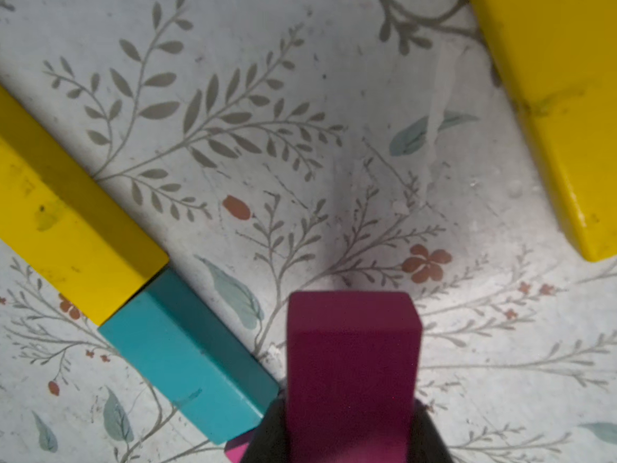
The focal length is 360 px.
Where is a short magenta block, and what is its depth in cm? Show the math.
Location: (354, 334)
Edges: (286, 414), (411, 415)
Apparent span = √((411 - 286)² + (415 - 414)²) = 125 px
Actual span ≈ 2.8 cm
Distance = focal length · actual span / apparent span = 360 · 2.8 / 125 = 8.1 cm
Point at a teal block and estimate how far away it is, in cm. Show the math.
Location: (168, 334)
Edges: (162, 392), (228, 329)
Apparent span = √((228 - 162)² + (392 - 329)²) = 91 px
Actual span ≈ 3.1 cm
Distance = focal length · actual span / apparent span = 360 · 3.1 / 91 = 12.3 cm
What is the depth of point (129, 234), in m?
0.115
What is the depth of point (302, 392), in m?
0.078
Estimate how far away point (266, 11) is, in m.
0.092
